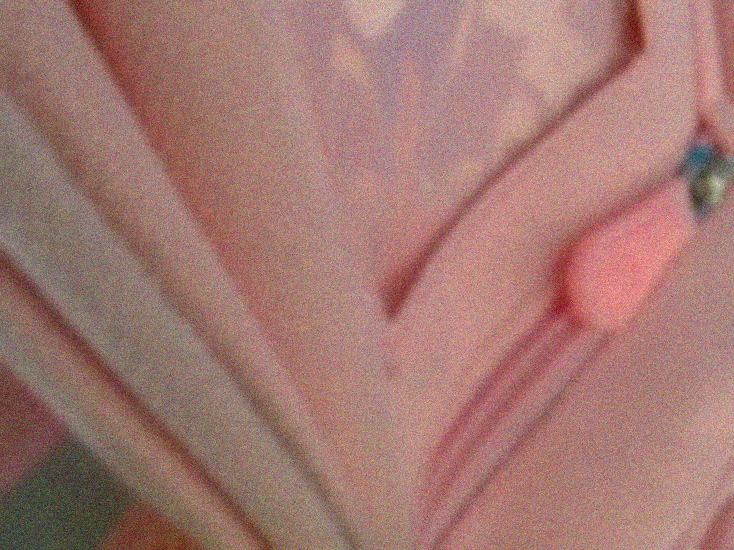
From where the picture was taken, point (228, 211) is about 6.6 cm away.
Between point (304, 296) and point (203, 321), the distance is 1.1 cm.
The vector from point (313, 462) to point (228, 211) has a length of 2.2 cm.
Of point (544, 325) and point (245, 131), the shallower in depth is point (245, 131).
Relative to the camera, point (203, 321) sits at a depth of 6.3 cm.
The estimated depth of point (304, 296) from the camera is 7.1 cm.
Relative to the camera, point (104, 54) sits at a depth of 6.1 cm.
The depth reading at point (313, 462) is 6.8 cm.
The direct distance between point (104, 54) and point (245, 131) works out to 1.2 cm.
